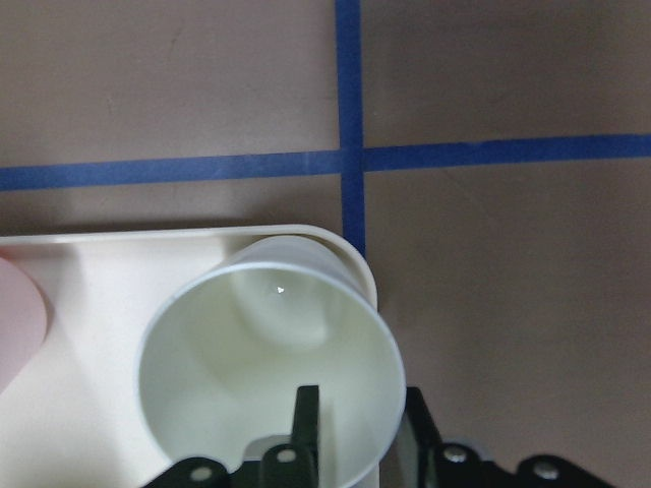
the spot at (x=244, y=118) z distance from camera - 196 millimetres
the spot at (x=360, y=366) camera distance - 182 millimetres
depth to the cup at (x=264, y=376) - 201 millimetres
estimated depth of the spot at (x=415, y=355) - 224 millimetres
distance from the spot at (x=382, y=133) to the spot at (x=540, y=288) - 102 millimetres
